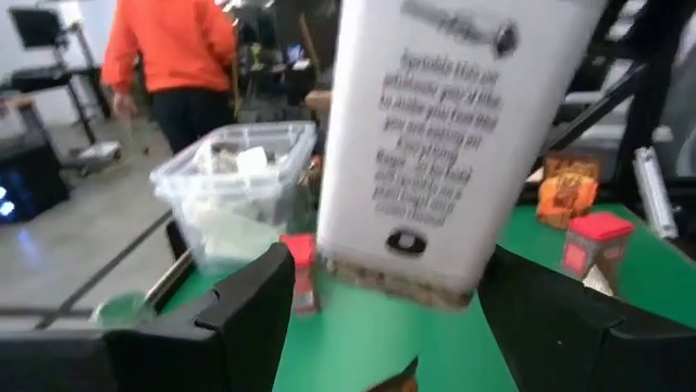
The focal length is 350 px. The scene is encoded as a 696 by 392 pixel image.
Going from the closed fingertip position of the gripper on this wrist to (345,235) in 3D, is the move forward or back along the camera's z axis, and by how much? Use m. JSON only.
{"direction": "back", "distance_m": 0.020}

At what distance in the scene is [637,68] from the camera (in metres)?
0.584

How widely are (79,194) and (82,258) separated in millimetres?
1383

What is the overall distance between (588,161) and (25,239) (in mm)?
3462

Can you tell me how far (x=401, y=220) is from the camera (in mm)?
84

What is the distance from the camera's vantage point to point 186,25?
144.2 cm

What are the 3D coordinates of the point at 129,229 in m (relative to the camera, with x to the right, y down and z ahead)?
(-1.635, 0.216, 2.582)

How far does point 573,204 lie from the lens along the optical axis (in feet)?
1.874

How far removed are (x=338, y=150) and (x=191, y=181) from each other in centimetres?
43.9

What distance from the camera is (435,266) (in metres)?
0.087

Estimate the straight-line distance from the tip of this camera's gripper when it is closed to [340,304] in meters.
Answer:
0.381

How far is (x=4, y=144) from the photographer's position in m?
3.000

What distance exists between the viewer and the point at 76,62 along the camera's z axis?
12.871 feet

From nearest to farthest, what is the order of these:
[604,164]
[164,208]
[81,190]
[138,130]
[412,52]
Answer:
1. [412,52]
2. [604,164]
3. [164,208]
4. [81,190]
5. [138,130]

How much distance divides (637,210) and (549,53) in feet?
2.452

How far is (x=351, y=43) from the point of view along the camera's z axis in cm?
7.0

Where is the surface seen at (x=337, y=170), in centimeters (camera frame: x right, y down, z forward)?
(-0.3, -0.7, 8.2)

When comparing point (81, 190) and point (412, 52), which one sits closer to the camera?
point (412, 52)

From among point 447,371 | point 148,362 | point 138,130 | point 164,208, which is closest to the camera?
point 148,362

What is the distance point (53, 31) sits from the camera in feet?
11.010

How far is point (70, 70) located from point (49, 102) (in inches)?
28.99

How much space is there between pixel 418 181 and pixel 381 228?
0.015 metres

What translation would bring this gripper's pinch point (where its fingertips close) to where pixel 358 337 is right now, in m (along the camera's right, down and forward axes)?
(-0.002, 0.144, 0.309)

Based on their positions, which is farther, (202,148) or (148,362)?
(202,148)

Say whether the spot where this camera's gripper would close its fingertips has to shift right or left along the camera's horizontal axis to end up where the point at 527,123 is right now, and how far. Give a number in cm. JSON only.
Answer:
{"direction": "right", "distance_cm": 2.5}

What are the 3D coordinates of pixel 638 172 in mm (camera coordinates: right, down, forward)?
(511, -49, 620)

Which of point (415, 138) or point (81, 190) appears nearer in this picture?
point (415, 138)
